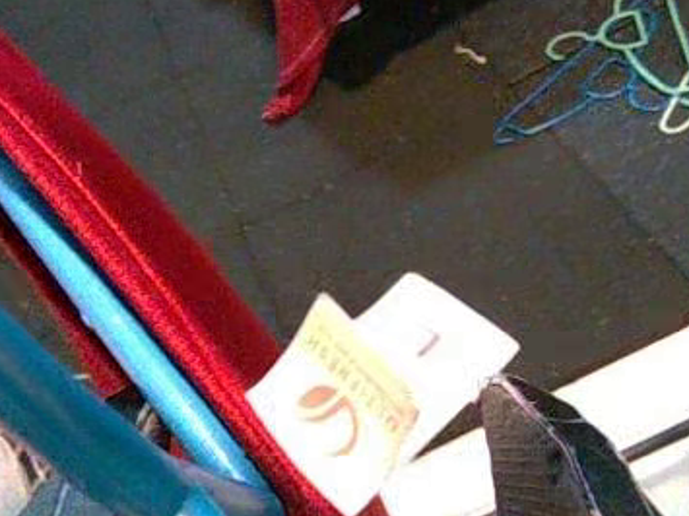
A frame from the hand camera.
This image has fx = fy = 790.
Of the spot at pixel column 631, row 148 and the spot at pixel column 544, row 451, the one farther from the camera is the spot at pixel column 631, row 148.
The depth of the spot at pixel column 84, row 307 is 9.0 cm.
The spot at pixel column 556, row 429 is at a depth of 9.2 cm.
